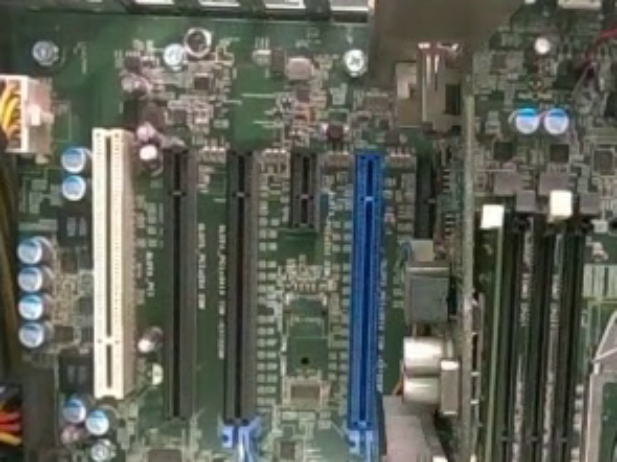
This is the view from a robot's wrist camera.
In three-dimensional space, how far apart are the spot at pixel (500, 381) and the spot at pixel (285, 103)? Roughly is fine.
12 centimetres
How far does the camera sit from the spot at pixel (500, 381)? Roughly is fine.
27 centimetres
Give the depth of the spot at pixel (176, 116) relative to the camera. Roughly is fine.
28 centimetres
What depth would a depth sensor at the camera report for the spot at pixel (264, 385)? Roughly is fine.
28 centimetres
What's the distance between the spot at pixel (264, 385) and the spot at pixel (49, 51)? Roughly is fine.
13 centimetres
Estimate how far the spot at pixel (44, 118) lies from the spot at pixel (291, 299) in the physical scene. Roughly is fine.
10 centimetres
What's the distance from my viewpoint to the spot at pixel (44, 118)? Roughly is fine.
27 centimetres
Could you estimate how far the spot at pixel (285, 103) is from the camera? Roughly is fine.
27 centimetres
